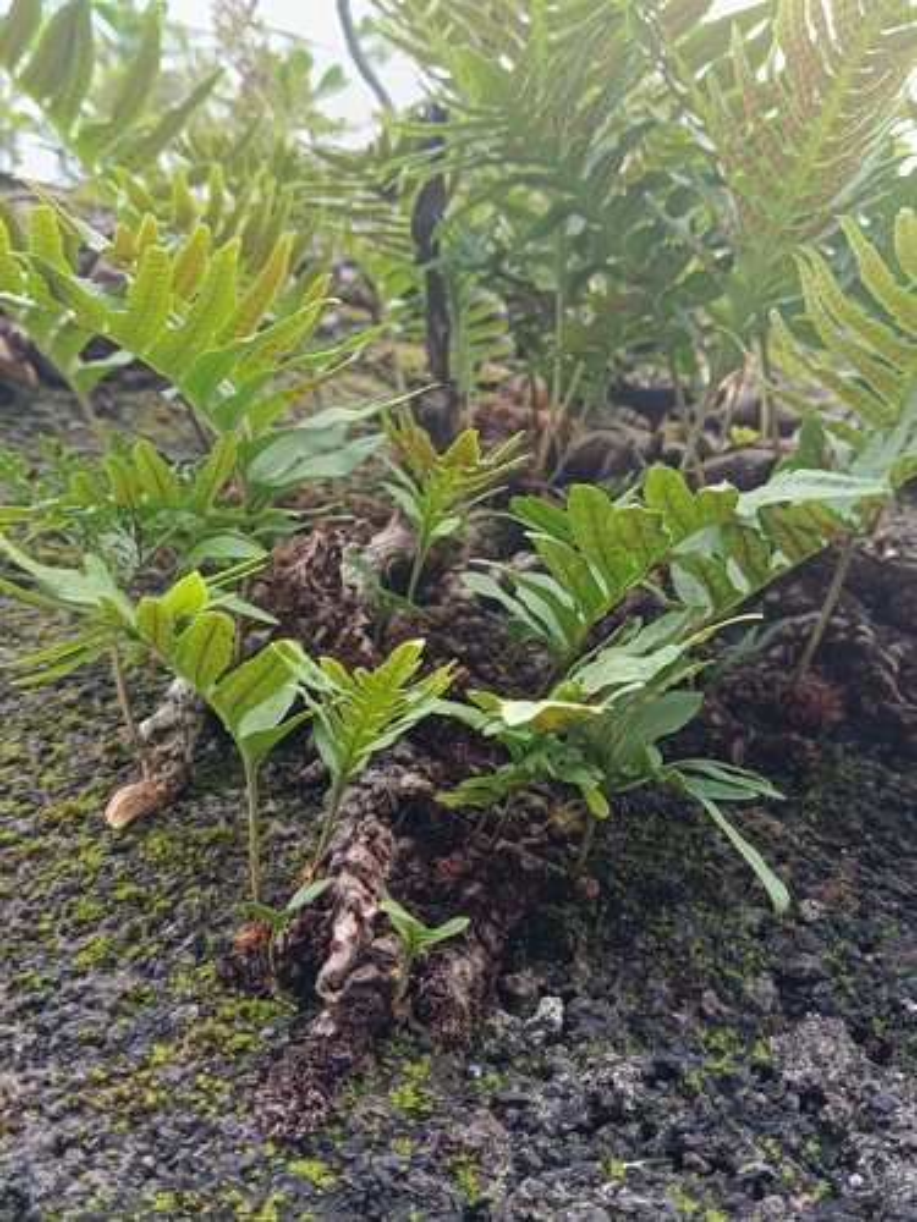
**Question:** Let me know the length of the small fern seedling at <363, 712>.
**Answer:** Roughly 0.058 meters.

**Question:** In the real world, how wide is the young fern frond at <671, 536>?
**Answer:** Roughly 0.040 meters.

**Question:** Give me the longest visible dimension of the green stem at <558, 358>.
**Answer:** Roughly 0.101 meters.

